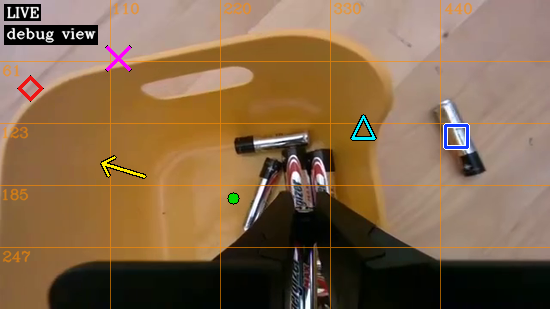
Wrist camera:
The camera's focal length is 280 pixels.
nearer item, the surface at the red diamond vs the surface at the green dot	surface at the green dot
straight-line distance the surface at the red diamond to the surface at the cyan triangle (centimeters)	23.4
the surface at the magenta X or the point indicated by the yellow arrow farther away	surface at the magenta X
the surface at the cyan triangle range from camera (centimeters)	11.8
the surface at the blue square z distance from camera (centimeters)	15.1
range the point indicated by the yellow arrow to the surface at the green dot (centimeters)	7.0
